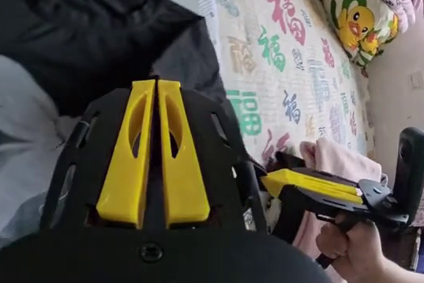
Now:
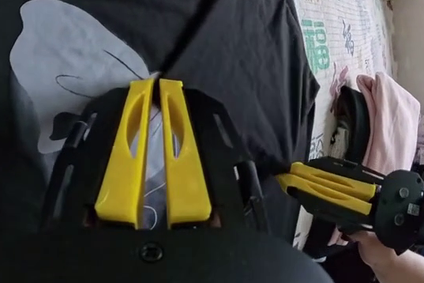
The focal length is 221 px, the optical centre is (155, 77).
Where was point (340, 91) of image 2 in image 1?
[276, 156]
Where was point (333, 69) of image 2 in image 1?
[267, 135]
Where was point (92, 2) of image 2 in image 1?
[29, 64]
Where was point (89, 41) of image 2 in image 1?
[22, 88]
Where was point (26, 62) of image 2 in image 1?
out of view
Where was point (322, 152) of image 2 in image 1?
hidden
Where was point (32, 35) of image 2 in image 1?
out of view
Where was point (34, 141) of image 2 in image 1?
out of view
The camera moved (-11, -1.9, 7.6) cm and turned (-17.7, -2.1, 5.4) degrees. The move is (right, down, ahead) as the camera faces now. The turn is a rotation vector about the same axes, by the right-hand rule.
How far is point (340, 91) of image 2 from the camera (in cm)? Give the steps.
In image 1: (276, 156)
Lens distortion: too large to triangulate
Depth ≈ 39.1 cm
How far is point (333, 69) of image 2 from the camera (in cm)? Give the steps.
In image 1: (267, 135)
Lens distortion: too large to triangulate
Depth ≈ 39.1 cm
